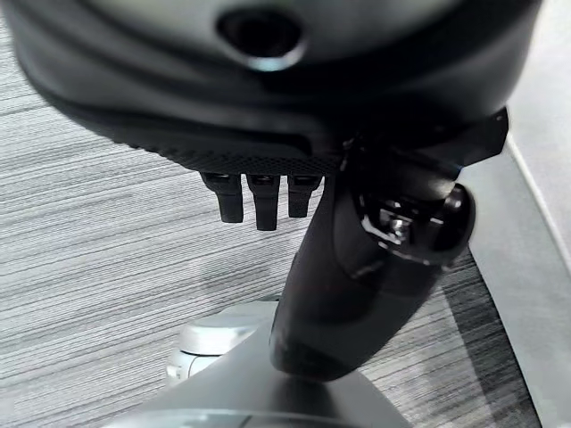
From where the camera sits, does point (x=78, y=141) lie nearer than point (x=231, y=403)? (Y/N)
=> N.
Let me know the depth of point (x=348, y=302). (in m) Round it. Digits only.
=> 0.08
Is point (x=65, y=299) out past 0.23m from the camera? (Y/N)
=> Y.
Camera-to-point (x=414, y=301) range? (in m) Round it. Digits only.
=> 0.07
Compute the norm of the vector from point (x=65, y=299) to point (x=231, y=403). (in m) Round it. Digits only.
=> 0.64
